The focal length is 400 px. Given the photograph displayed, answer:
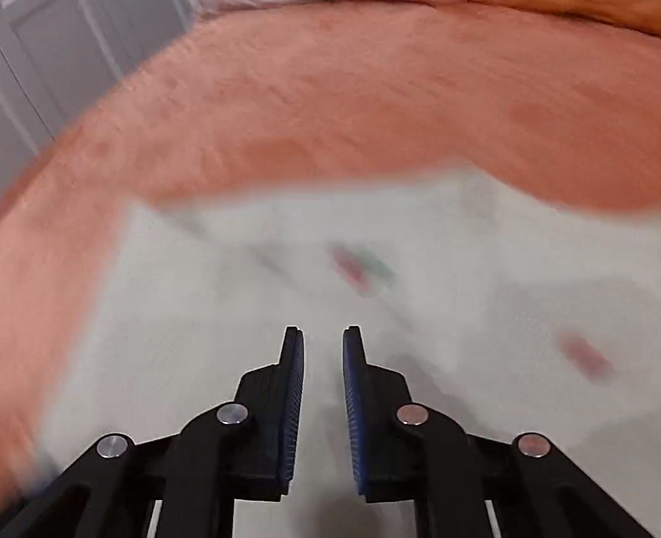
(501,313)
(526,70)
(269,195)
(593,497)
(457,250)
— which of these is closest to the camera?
(593,497)

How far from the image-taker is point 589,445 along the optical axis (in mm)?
122

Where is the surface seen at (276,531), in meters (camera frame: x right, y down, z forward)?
(-0.021, 0.105, 0.132)

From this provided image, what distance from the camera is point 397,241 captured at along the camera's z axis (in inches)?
8.16

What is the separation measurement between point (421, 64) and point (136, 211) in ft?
0.952

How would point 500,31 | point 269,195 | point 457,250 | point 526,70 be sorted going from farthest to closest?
point 500,31 > point 526,70 > point 269,195 > point 457,250

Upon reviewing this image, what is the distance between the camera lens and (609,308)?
0.502 ft

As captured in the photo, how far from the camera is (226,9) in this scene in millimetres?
635

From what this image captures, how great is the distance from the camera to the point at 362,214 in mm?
223

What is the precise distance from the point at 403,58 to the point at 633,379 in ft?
1.132

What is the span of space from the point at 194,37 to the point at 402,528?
731mm

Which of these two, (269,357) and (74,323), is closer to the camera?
(269,357)

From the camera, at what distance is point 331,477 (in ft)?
0.468

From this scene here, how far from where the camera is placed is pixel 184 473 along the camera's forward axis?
63 millimetres

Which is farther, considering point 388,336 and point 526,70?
point 526,70

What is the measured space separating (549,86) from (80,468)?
1.220ft

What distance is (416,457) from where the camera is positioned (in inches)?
2.90

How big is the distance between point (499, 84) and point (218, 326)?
0.287 meters

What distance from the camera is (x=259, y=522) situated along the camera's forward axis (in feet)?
0.444

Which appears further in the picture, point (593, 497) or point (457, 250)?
point (457, 250)

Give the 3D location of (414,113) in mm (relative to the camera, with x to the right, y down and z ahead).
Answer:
(65, -119, 284)

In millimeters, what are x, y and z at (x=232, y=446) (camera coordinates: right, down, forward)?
(-20, 38, 76)

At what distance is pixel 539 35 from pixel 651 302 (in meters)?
0.346
